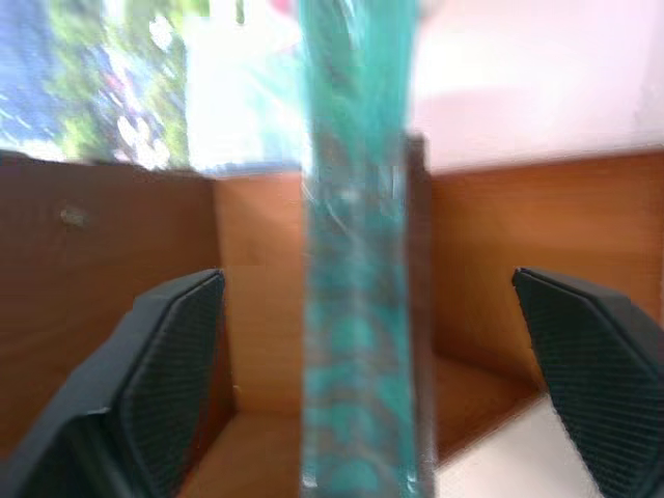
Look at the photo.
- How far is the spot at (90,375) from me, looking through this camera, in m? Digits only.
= 0.063
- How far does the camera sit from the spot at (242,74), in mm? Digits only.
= 599
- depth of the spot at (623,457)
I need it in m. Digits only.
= 0.067
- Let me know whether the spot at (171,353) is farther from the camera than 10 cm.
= no
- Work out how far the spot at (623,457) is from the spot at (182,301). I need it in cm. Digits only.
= 8.1
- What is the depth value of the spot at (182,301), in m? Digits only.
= 0.078
